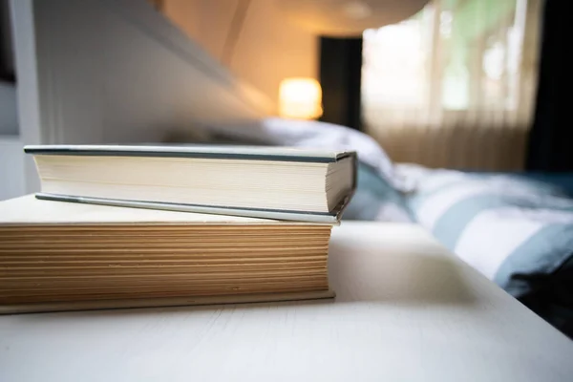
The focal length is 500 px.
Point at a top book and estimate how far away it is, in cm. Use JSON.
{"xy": [201, 180], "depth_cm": 33.2}
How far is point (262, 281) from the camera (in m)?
0.326
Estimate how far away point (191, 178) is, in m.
0.332
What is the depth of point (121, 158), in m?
0.340
